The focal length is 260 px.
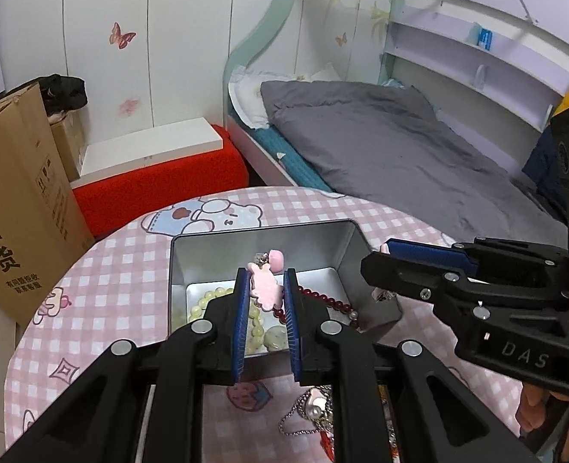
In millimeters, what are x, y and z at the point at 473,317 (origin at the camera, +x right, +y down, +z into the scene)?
(63, 30, 69)

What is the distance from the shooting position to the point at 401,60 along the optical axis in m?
1.444

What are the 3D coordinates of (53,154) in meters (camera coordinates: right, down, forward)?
(-0.740, -0.231, 0.583)

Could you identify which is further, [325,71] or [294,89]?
[325,71]

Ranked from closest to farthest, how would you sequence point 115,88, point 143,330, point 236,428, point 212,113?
point 236,428, point 143,330, point 115,88, point 212,113

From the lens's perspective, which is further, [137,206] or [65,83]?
[137,206]

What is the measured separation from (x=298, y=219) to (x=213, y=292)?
0.129 m

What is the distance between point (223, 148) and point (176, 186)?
259 mm

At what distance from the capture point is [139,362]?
6.5 cm

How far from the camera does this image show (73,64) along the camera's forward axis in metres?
0.692

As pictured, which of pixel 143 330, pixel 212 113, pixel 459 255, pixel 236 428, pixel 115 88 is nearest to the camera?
pixel 459 255

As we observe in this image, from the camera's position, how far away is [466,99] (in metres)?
1.141

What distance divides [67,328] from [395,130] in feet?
3.957

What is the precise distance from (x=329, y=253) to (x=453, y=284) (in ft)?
0.489

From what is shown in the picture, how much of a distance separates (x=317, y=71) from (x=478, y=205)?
1.154 metres

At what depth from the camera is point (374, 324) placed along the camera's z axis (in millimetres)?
189

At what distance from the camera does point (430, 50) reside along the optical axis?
1172mm

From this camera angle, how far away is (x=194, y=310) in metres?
0.203

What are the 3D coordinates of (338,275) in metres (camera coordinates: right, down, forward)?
(0.052, 0.043, 0.249)

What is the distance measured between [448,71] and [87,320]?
5.951 ft

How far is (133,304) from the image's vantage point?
201mm

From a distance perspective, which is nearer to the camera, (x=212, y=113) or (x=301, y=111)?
(x=301, y=111)

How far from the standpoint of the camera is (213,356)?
71 millimetres
